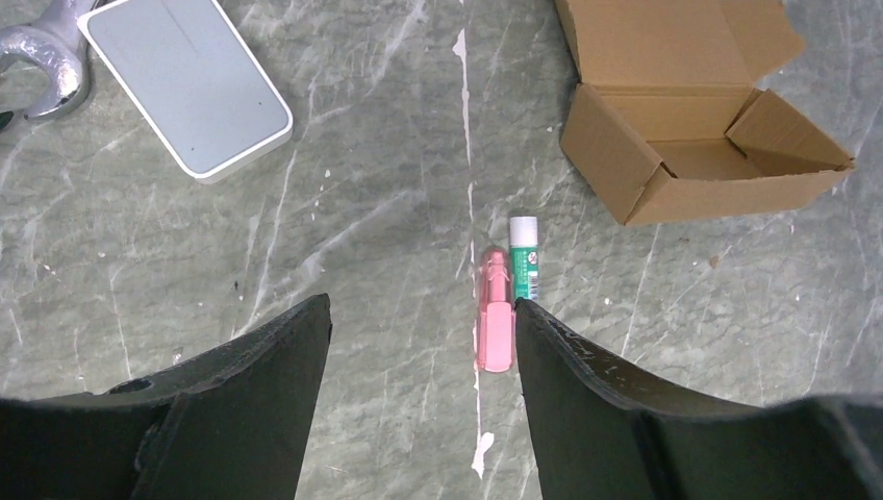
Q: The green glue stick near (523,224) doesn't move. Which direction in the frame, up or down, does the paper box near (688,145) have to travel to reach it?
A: down
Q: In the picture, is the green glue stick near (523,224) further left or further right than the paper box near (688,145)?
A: left
